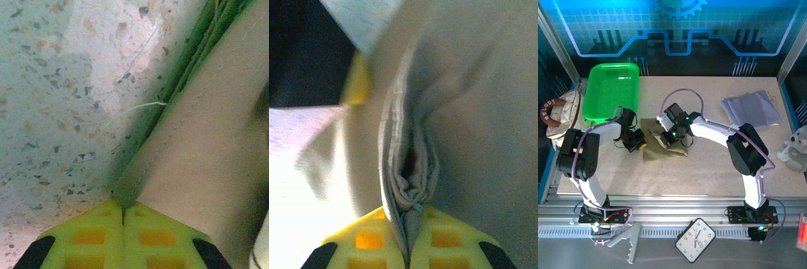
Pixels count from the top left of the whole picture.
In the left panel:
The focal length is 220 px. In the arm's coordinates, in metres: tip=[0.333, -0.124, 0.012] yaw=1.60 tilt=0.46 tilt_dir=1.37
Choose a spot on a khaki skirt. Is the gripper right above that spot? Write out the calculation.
Khaki skirt: at (209, 140)
Going straight down, the gripper lands at: (122, 213)
Error right in the picture ~ 0.038 m
Error up in the picture ~ 0.028 m
Picture right, in the arm's axes = (cos(yaw), sin(yaw)) = (cos(1.60), sin(1.60)) = (-0.029, 1.000)
Picture up, in the arm's axes = (-sin(yaw), cos(yaw)) = (-1.000, -0.029)
Move = error right * picture right + error up * picture up = 0.038 * (-0.029, 1.000) + 0.028 * (-1.000, -0.029) = (-0.029, 0.037) m
Goal = tip + move = (0.333, -0.124) + (-0.029, 0.037) = (0.304, -0.087) m
Length of the move = sqrt((-0.029)**2 + 0.037**2) = 0.047 m
Lined up (within 0.02 m)? 0.047 >= 0.02, so no
